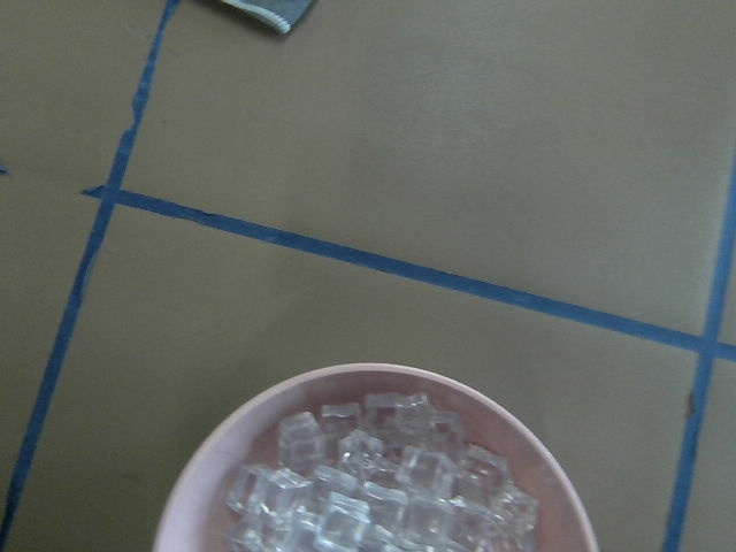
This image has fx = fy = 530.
> Camera distance of the surface at (8, 108)?
A. 54 cm
B. 36 cm
B
> Camera distance of the surface at (260, 258)?
A. 34 cm
B. 14 cm
C. 22 cm
D. 9 cm
A
> Camera distance of the surface at (511, 430)?
A. 50 cm
B. 93 cm
C. 15 cm
D. 27 cm
D
> Camera distance of the surface at (36, 232)?
A. 35 cm
B. 271 cm
C. 69 cm
D. 137 cm
A
> Camera distance of the surface at (286, 277)?
A. 24 cm
B. 12 cm
C. 17 cm
D. 34 cm
D
